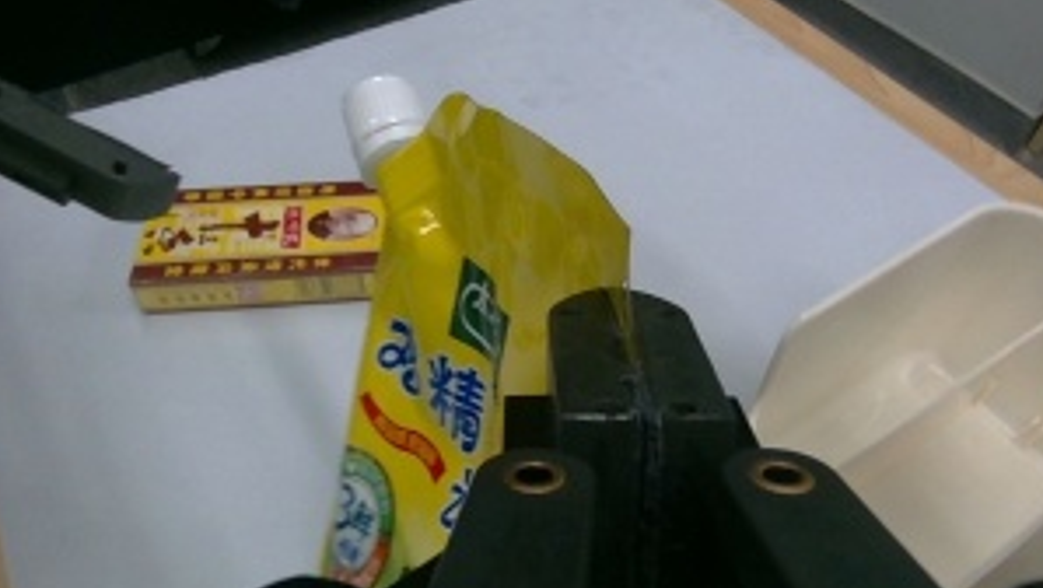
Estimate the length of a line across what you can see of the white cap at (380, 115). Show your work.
True span: about 2.1 cm
Edges: (353, 148), (408, 84)
Apparent span = sqrt((408 - 353)^2 + (148 - 84)^2) = 84 px
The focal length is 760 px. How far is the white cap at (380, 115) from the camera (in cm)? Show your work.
Distance = focal length * true span / apparent span = 760 * 2.1 / 84 = 19.0 cm
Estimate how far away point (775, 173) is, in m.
0.426
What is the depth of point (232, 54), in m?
1.467
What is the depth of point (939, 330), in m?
0.326
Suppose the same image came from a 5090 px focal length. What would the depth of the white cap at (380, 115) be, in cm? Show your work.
Distance = focal length * true span / apparent span = 5090 * 2.1 / 84 = 127.2 cm
